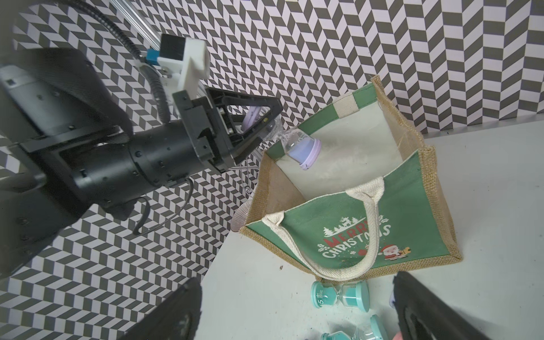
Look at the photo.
Taking depth into account, point (208, 145) and point (473, 37) are 44.5 centimeters apart.
The z-distance from the camera to point (473, 37) is 31.0 centimeters.
In the depth comparison of point (148, 292) and point (99, 195), the closer one is point (99, 195).
As the crow flies, point (140, 170) to point (125, 266) is 56.6 centimeters.
The vector from point (148, 292) to point (322, 104) has a length of 76.7 centimeters.
Between point (322, 104) and point (208, 145), the object deeper in the scene is point (322, 104).
From the viewpoint of this photo, point (125, 266) is 56.2 centimeters away.
